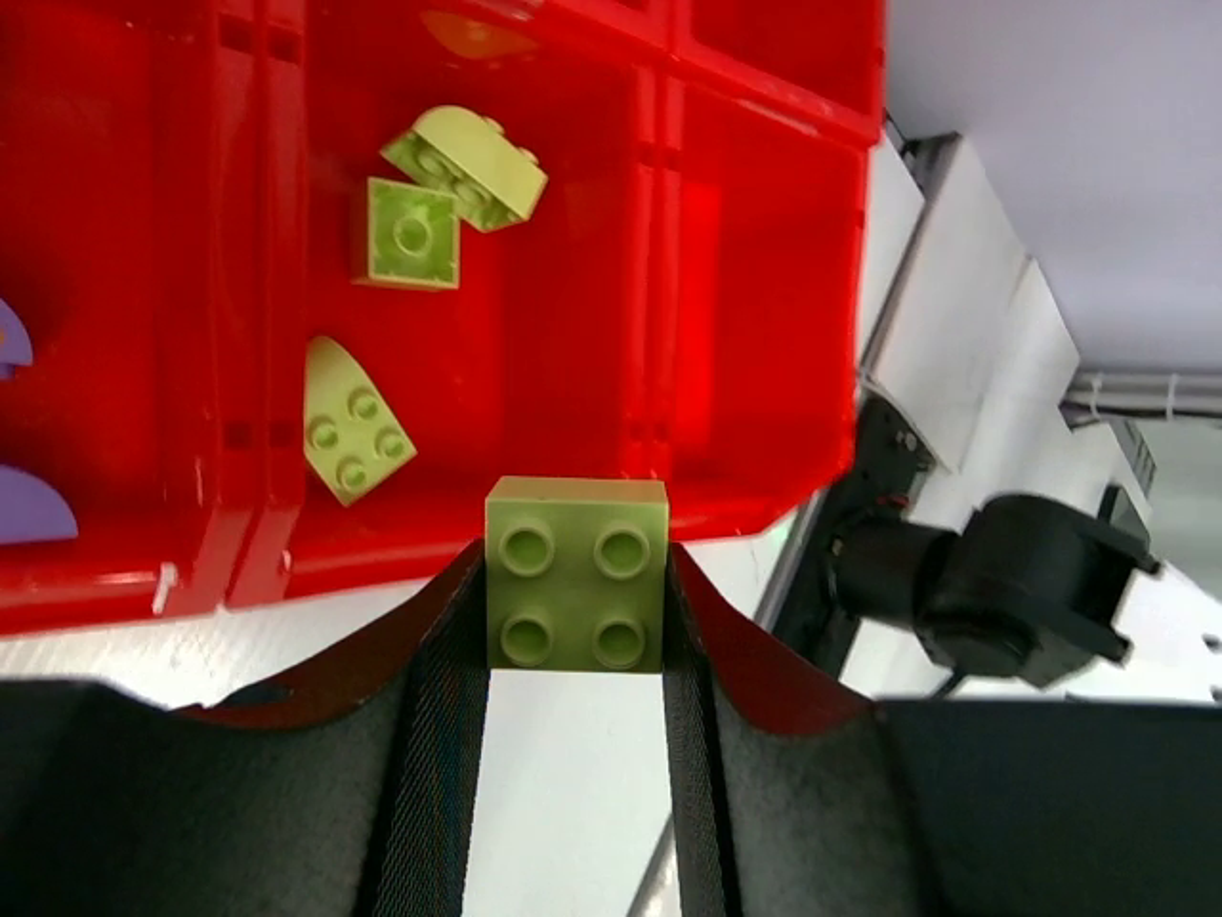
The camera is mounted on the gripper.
Looking at the green brick located at [405, 220], how wide is it? The green brick located at [405, 220]: about 3.4 centimetres.
Report the depth value at the green brick located at [405, 220]. Around 24.5 centimetres.
